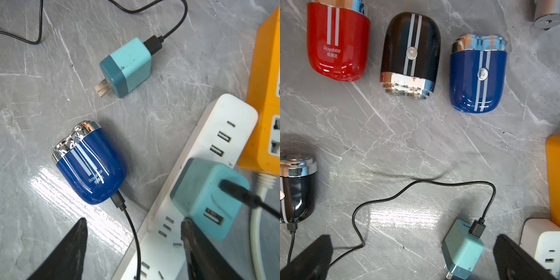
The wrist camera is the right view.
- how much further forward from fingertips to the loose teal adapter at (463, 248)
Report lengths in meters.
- about 0.058 meters
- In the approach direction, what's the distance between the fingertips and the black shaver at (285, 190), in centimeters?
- about 7.3 centimeters
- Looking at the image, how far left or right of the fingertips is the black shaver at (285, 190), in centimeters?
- left 13.1 centimeters
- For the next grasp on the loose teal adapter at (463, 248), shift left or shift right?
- right
